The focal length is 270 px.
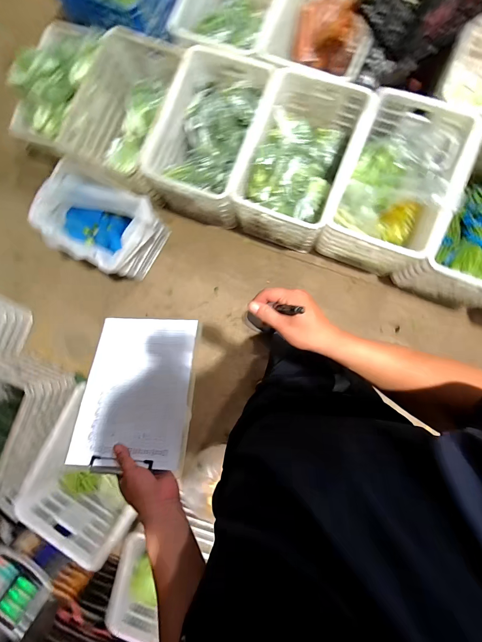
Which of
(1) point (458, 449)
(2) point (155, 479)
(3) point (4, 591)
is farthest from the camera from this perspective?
(3) point (4, 591)

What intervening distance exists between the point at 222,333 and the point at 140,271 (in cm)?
50.7

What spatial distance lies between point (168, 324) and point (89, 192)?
107.4 centimetres

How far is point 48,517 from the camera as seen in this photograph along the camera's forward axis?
3.507ft

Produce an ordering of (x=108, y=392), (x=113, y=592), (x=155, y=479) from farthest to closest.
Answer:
(x=113, y=592) → (x=108, y=392) → (x=155, y=479)

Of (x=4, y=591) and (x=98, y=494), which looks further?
(x=98, y=494)

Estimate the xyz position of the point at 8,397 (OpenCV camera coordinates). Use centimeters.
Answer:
(-118.6, 39.2, 139.1)

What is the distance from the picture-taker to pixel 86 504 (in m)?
1.152

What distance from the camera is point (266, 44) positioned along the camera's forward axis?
1.156m

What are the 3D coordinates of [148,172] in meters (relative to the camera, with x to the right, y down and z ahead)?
(-0.396, -0.638, 1.169)

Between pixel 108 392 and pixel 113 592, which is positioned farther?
pixel 113 592

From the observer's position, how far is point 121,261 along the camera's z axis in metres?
1.206

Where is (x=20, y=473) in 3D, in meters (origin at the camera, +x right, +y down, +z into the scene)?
(-0.973, 0.675, 1.202)

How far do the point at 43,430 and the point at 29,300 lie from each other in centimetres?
66.7

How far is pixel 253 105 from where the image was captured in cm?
119.0

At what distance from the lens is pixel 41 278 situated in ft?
4.768

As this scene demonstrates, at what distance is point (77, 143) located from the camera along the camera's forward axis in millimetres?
1217

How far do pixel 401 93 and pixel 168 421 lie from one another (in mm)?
1420

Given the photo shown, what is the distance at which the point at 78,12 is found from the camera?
134.2 cm

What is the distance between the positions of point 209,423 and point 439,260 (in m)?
1.327

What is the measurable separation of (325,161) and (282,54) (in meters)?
0.527

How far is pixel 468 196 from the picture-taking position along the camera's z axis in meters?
1.205

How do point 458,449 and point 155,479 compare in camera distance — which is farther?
point 155,479
